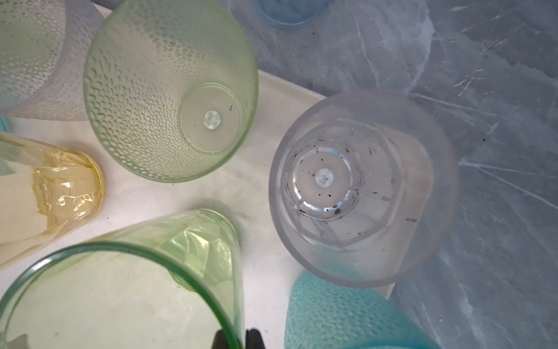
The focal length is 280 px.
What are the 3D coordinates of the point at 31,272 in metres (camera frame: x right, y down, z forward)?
(-0.080, 0.029, 0.080)

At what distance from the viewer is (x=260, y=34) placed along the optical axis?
0.716 ft

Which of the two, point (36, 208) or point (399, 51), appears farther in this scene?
point (399, 51)

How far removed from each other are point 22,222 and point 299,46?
0.673 ft

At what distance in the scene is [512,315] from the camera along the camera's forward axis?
236 millimetres

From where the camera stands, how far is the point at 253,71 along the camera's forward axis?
11.9 centimetres

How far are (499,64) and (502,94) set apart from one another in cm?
2.0

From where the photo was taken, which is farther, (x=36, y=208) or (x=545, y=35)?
(x=545, y=35)

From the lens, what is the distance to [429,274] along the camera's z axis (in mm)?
232

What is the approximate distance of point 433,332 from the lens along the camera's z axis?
233 millimetres

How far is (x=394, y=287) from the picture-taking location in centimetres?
23.0

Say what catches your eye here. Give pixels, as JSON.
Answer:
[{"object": "clear glass", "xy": [363, 189]}]

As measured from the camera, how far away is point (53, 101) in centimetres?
12.1

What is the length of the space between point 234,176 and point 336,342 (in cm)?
13.3

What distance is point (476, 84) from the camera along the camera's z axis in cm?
22.9

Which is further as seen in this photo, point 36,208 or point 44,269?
point 36,208

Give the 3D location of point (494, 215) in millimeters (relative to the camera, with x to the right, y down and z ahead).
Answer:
(160, 29, 233)

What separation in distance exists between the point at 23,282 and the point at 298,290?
0.167 meters
